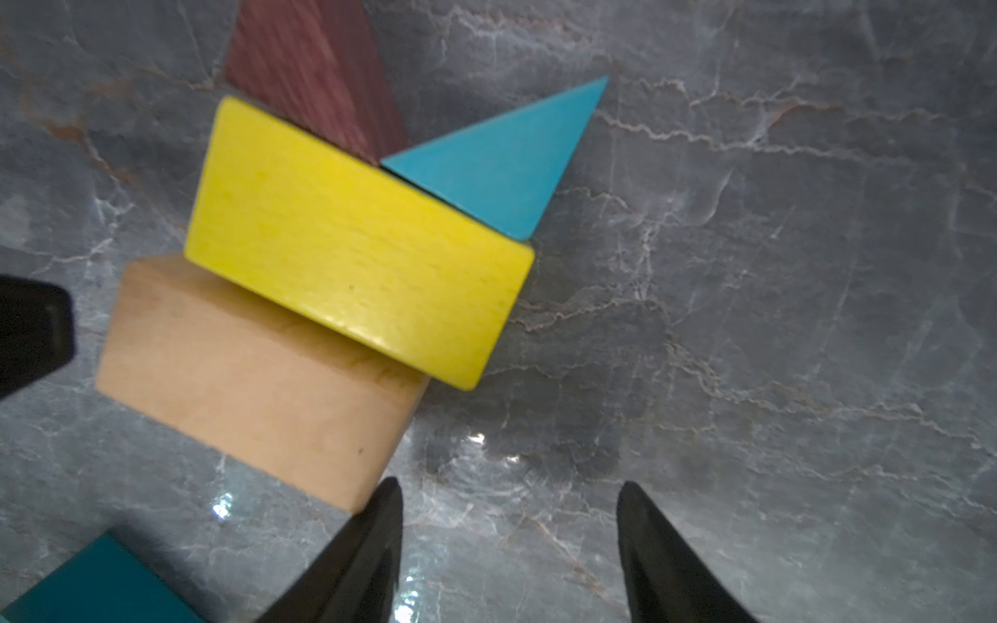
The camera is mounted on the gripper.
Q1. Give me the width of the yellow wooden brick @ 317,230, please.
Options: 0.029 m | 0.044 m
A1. 0.029 m

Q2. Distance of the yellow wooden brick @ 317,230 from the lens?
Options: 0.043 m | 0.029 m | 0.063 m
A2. 0.063 m

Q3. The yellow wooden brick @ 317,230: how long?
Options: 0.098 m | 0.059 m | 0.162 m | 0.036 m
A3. 0.059 m

